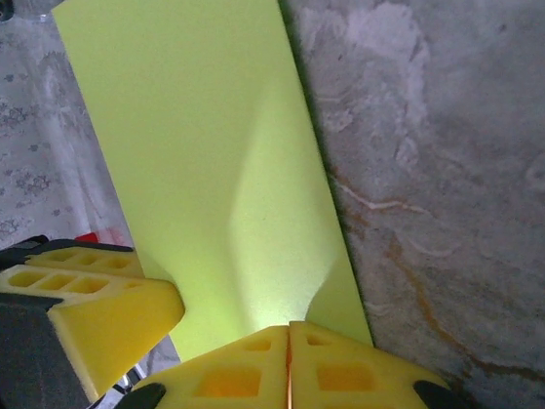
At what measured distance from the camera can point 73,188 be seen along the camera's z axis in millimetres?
448

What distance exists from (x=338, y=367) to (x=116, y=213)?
0.229 metres

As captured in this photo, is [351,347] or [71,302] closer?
[351,347]

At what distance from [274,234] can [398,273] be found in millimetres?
31

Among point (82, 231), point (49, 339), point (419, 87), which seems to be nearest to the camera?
point (419, 87)

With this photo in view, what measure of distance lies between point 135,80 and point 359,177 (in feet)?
0.255

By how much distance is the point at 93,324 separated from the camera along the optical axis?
122 mm

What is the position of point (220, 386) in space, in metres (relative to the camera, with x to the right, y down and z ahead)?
(-0.010, 0.035, 0.073)

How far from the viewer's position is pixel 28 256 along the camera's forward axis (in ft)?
0.512

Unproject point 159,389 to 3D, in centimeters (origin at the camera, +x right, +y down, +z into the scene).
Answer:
(-1.9, 3.1, 6.4)

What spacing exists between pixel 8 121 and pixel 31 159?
6.7 cm

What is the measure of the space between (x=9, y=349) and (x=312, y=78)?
12.7cm

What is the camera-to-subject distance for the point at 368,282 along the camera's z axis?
0.072m

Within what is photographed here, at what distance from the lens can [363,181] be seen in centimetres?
6.4

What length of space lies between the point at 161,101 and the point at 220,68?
3.0 centimetres

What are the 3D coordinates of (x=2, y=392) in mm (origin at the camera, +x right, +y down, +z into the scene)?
(-89, 62, 129)

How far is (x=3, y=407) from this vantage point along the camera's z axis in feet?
0.455

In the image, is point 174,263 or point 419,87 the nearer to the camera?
point 419,87

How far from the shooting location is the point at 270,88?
73 mm

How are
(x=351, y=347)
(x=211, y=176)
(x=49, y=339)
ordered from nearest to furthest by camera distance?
1. (x=351, y=347)
2. (x=211, y=176)
3. (x=49, y=339)

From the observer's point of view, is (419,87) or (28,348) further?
(28,348)

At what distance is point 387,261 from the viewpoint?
66 millimetres

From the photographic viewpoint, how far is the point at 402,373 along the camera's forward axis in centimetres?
6.6
